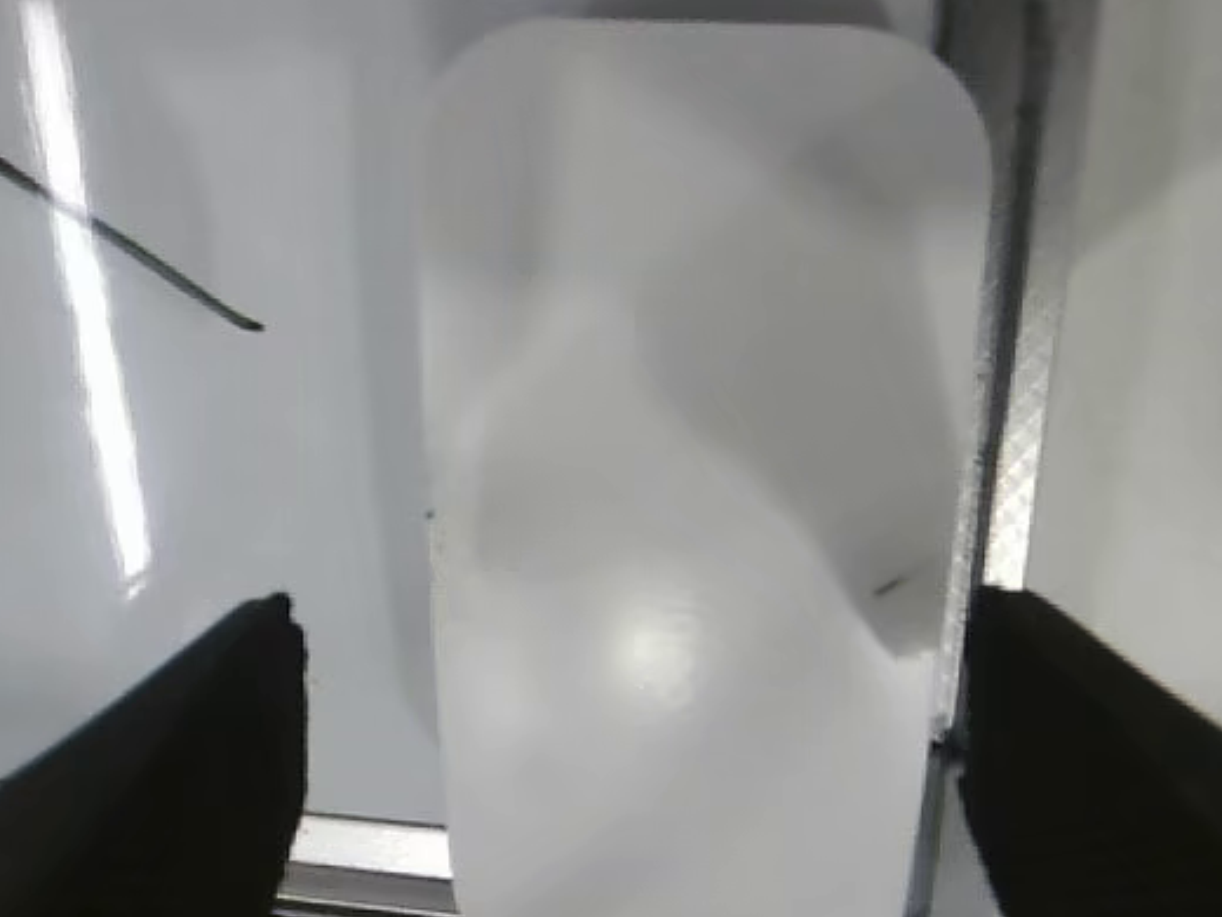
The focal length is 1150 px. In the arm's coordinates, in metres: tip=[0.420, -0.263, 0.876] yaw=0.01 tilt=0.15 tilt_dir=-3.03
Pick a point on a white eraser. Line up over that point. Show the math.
White eraser: pixel (694, 494)
Going straight down, the gripper lands at: (646, 582)
Gap right in the image ~ 0.005 m
Gap up in the image ~ 0.011 m
Image right, in the arm's axes = (cos(yaw), sin(yaw)) = (cos(0.01), sin(0.01)) = (1.000, 0.010)
Image up, in the arm's axes = (-sin(yaw), cos(yaw)) = (-0.010, 1.000)
Move = gap right * image right + gap up * image up = 0.005 * (1.000, 0.010) + 0.011 * (-0.010, 1.000) = (0.005, 0.011) m
New position = tip + move = (0.420, -0.263) + (0.005, 0.011) = (0.425, -0.252) m
Distance to move = sqrt(0.005**2 + 0.011**2) = 0.012 m
Lined up to begin with (within 0.02 m)? 0.012 < 0.02, so yes
